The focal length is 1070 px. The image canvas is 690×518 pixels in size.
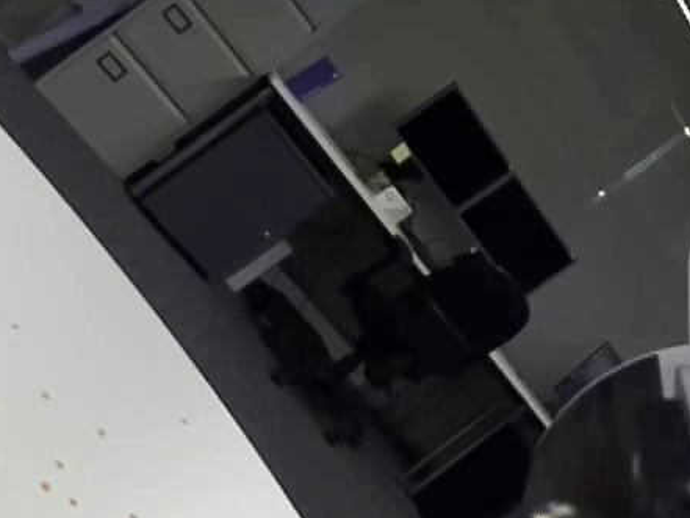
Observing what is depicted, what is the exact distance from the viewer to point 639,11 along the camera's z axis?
193.23 inches

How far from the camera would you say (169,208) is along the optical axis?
433.6 cm

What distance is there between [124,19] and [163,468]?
3.83 meters

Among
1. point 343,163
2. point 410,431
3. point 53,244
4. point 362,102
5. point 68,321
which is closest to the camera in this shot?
point 68,321

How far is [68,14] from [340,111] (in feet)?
3.72

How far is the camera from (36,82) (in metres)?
4.26

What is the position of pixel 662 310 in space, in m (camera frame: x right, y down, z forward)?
(1.605, 0.259, 5.243)

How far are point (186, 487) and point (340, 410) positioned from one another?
13.013 ft

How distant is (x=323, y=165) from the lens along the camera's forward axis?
445.5 centimetres

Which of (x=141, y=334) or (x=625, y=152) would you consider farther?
(x=625, y=152)

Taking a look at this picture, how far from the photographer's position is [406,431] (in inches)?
202.00

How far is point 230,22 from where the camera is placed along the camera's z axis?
4.31 m

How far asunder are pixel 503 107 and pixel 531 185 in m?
0.39

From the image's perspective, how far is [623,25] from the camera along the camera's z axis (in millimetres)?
4910

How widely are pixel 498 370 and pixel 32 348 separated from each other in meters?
4.33

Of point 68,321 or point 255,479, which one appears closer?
point 68,321

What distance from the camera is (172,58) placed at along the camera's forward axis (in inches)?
169.21

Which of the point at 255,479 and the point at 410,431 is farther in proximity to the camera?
the point at 410,431

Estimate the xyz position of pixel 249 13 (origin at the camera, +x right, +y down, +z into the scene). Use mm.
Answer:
(-337, -935, 4307)

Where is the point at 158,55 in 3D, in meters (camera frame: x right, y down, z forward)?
(-0.665, -0.757, 4.288)

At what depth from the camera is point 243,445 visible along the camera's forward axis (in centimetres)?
74.0

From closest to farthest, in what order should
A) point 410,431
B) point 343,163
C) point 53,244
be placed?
point 53,244, point 343,163, point 410,431

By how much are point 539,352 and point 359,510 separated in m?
1.58
